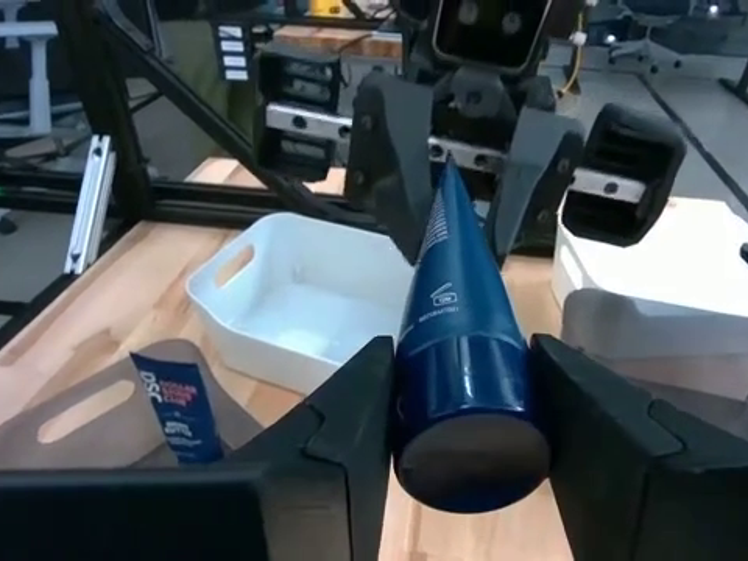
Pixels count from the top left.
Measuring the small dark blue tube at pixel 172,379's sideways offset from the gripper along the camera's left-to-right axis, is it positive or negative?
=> negative
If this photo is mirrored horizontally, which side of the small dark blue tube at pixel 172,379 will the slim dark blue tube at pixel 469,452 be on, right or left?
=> left
